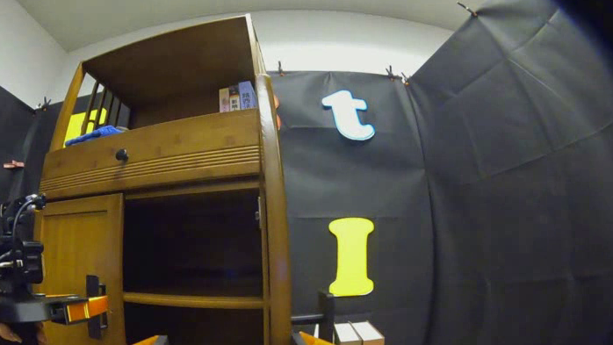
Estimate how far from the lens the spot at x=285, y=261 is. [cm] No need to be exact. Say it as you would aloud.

fifteen centimetres

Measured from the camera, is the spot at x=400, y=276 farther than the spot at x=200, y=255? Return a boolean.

true

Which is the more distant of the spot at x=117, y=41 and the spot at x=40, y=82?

the spot at x=117, y=41

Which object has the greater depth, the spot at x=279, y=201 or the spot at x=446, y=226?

the spot at x=446, y=226

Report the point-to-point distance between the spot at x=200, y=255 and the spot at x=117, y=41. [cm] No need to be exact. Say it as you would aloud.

two hundred seven centimetres

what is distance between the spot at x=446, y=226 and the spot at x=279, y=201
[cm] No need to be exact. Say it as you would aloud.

ninety-three centimetres

